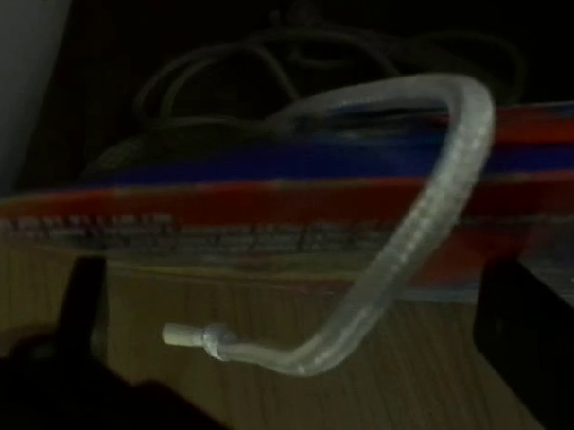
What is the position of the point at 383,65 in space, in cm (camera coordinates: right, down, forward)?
(4.6, -7.4, 35.2)

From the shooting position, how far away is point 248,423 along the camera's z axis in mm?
321

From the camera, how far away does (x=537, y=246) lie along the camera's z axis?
0.154 metres

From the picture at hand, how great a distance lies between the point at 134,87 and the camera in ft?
1.075

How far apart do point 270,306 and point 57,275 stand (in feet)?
0.330

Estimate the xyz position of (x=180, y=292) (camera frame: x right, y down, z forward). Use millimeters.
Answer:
(-49, 36, 319)

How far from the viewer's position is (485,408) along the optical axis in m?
0.348

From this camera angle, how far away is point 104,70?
1.069 ft

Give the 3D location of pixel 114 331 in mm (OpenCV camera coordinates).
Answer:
(-78, 53, 310)

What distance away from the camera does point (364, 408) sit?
0.336 m

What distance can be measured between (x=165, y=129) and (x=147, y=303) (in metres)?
0.081

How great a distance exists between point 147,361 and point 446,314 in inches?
5.69

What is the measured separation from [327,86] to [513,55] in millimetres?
96

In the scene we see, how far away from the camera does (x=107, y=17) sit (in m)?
0.330

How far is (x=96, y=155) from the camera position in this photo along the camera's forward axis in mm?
315

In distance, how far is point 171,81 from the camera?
0.331m

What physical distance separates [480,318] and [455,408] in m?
0.188
